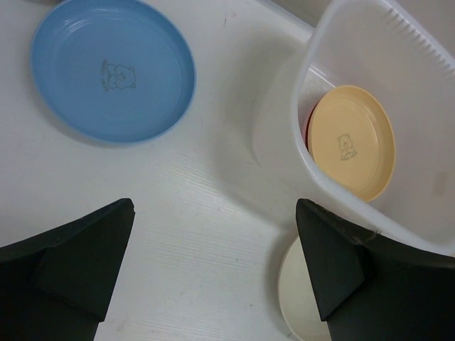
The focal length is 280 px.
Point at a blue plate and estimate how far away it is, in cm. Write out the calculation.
Location: (112, 64)
Edge pixels: (33, 71), (195, 71)
Apparent size = 195 - 33 = 162 px
Actual size ≈ 19.4 cm
Depth = focal length * actual size / apparent size = 280 * 19.4 / 162 = 33.5 cm
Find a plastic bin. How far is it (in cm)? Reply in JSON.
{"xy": [367, 44], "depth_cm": 42.1}
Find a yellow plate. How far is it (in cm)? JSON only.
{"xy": [351, 142], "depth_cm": 48.8}
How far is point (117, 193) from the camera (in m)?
0.36
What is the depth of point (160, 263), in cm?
37.0
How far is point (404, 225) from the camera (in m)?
0.44
